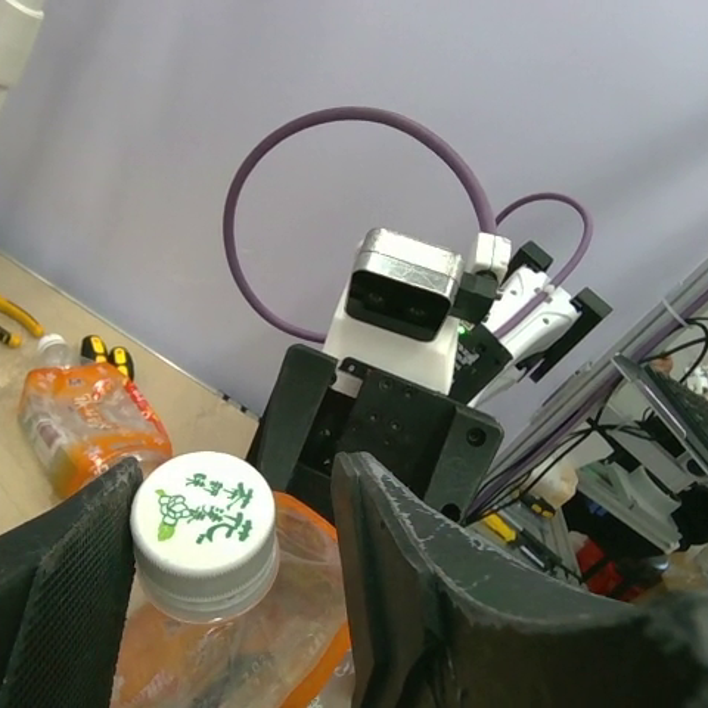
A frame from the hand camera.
If tape were laid horizontally from the left edge of the picture, which would it reach using less tape, the white cap seen at <205, 508> or the bottle seen at <87, 419>? Answer: the bottle
Would taping a card over the right half of the image leave the bottle seen at <87, 419> mostly uncovered? Answer: yes
Would taping a card over the left half of the image leave the white cap seen at <205, 508> mostly uncovered? Answer: no
